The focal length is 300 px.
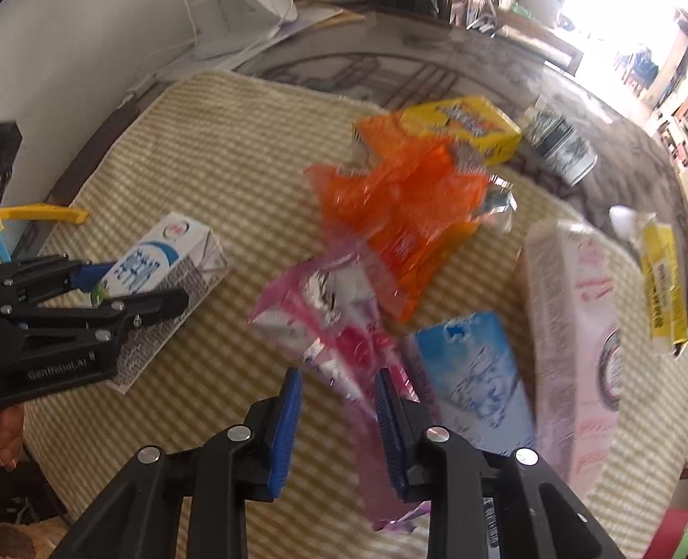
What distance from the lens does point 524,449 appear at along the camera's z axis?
0.204 feet

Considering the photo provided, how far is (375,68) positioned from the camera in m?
0.283

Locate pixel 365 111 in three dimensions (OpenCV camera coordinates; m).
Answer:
(0.020, -0.153, 0.243)

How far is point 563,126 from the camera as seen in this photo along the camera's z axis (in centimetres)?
19.2

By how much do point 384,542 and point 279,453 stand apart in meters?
0.115

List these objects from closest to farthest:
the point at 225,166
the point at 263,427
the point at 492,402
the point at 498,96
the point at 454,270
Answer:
the point at 263,427 → the point at 492,402 → the point at 454,270 → the point at 225,166 → the point at 498,96

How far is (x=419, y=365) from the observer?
125 millimetres

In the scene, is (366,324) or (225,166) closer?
(366,324)

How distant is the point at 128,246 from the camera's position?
19.9 centimetres

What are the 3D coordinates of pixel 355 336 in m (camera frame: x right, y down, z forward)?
(0.005, 0.025, 0.134)

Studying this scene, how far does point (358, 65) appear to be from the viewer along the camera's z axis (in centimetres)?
28.7

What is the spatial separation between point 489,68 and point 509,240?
0.290 m

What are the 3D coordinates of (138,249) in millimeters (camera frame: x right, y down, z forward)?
(-118, -20, 144)

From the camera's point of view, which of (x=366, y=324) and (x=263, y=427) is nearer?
(x=263, y=427)

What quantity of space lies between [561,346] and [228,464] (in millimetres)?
138

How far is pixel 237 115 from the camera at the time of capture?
0.822 ft

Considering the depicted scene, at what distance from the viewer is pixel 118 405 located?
0.150 metres

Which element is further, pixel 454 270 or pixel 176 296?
pixel 454 270

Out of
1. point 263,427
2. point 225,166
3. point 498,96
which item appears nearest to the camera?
point 263,427

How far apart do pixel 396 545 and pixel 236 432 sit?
12.9cm

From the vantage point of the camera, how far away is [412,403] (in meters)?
0.091

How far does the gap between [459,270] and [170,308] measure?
169 millimetres

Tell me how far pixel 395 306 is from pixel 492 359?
58mm
